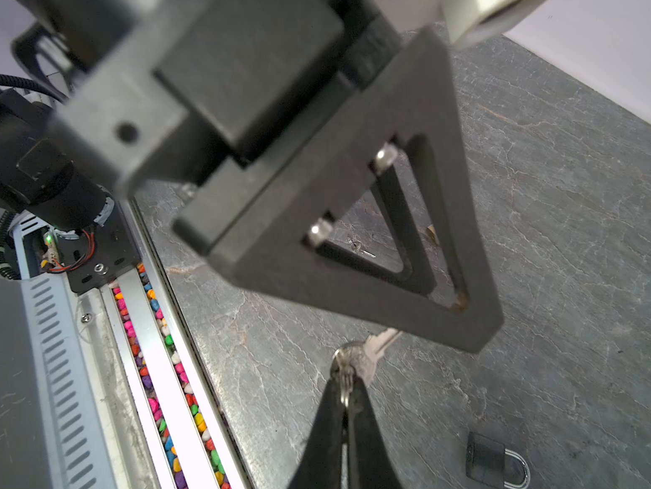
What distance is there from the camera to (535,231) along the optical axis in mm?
340

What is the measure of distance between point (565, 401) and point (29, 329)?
54.6 centimetres

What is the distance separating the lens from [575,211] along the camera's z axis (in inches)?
13.73

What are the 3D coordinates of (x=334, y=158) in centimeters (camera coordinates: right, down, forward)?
(0.2, -1.7, 5.8)

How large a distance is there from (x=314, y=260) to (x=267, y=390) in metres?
0.257

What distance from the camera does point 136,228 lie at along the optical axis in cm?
36.9

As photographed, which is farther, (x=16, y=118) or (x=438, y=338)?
(x=16, y=118)

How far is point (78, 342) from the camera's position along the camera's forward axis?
0.310 metres

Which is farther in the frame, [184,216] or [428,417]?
[428,417]

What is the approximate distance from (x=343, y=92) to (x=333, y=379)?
0.078m

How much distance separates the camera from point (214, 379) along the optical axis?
29.0 centimetres

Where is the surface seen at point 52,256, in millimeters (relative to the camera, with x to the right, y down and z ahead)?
(-310, 12, 343)

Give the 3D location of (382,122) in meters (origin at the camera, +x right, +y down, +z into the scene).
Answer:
(0.013, -0.025, 0.059)

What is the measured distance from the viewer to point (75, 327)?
12.50 inches

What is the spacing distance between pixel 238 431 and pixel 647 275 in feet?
1.560

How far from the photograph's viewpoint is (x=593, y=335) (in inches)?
11.23

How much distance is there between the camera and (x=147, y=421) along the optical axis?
28.0 centimetres

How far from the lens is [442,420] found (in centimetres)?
26.3

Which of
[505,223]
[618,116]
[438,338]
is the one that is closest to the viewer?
[438,338]

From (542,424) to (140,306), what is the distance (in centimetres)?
42.2

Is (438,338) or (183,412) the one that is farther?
(183,412)

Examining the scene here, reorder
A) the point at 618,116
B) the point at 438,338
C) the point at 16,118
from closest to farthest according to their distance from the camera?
the point at 438,338 → the point at 16,118 → the point at 618,116

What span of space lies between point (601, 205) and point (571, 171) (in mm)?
56
